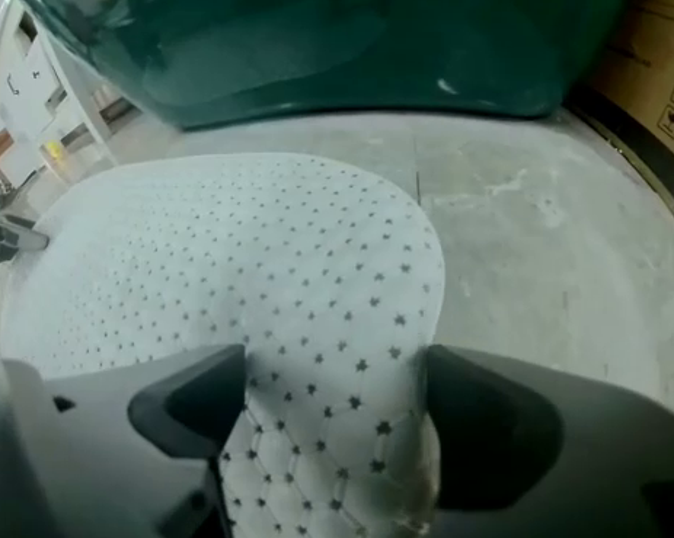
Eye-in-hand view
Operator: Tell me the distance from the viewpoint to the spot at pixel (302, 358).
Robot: 10.0 cm
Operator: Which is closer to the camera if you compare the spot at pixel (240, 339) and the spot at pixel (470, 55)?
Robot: the spot at pixel (240, 339)
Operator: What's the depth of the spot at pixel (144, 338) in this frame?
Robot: 12.1 cm
